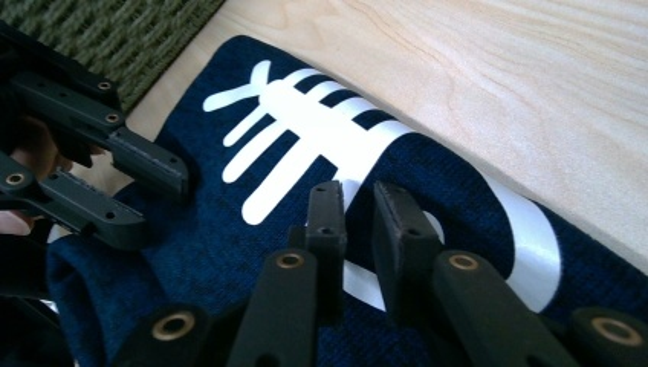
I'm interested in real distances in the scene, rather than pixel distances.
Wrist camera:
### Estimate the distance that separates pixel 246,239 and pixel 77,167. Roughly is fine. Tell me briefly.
Straight-line distance, pixel 246,239 to pixel 77,167: 0.25 m.

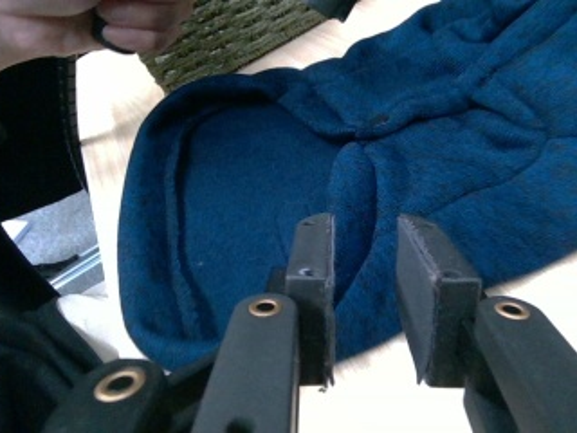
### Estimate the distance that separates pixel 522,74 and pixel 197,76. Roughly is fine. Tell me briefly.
Straight-line distance, pixel 522,74 to pixel 197,76: 0.24 m.

